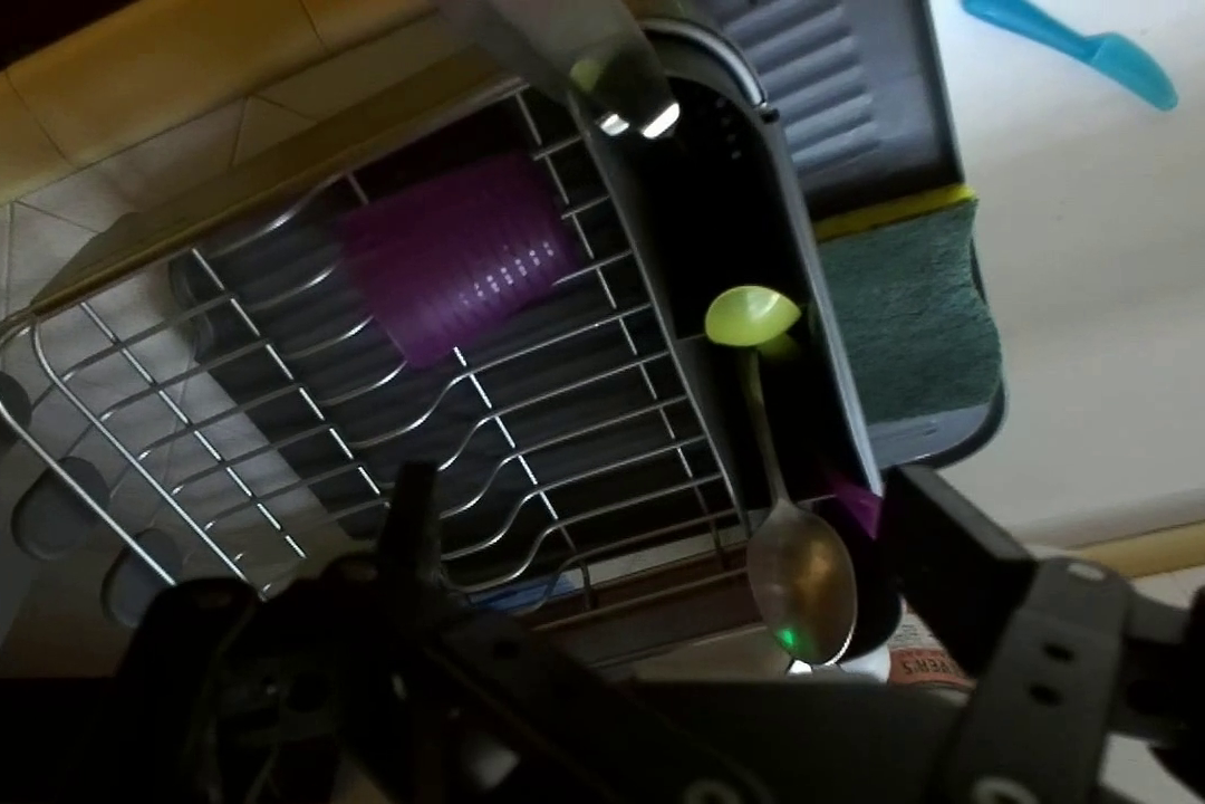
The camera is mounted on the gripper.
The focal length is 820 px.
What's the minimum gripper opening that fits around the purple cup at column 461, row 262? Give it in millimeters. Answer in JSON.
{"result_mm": 87}
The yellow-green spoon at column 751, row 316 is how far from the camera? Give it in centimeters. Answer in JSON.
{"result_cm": 29.1}
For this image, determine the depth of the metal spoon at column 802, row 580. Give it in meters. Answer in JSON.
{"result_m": 0.335}
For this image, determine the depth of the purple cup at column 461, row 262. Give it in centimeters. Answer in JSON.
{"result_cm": 33.2}
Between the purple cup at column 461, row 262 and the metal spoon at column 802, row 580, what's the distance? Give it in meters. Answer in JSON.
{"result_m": 0.190}
